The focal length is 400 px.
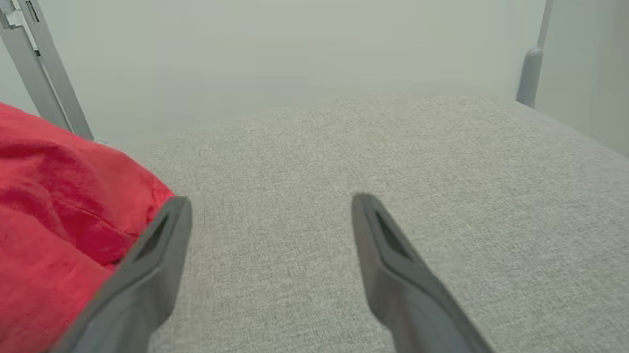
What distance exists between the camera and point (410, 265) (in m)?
0.09

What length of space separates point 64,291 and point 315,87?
2.268ft

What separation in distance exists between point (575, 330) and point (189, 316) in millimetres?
194

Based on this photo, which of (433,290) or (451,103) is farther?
(451,103)

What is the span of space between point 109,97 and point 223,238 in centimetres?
55.7

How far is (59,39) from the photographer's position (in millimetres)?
615

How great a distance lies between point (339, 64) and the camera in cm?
79.4

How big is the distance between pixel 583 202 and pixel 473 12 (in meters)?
0.65

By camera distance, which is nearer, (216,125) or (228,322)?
(228,322)

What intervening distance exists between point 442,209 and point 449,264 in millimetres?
50

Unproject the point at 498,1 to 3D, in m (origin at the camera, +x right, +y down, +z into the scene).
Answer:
(0.358, -0.343, 0.833)

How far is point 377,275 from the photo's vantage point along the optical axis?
0.09 m

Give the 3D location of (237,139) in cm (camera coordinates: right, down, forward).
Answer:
(-7.6, -3.6, 39.1)

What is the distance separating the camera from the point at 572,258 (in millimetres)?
248

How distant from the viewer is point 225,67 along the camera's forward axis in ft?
2.38

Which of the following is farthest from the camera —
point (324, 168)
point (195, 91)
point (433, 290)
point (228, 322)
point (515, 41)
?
point (515, 41)

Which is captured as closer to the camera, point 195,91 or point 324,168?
point 324,168

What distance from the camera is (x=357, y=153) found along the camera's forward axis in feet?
1.16

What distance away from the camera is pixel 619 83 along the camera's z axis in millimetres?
1479

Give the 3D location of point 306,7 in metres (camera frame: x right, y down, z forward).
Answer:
(-0.014, -0.302, 0.721)

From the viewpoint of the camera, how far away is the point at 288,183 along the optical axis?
316mm

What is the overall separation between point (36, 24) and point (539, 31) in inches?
38.04

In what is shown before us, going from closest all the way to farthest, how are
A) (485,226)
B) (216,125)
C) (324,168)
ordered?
(485,226), (324,168), (216,125)
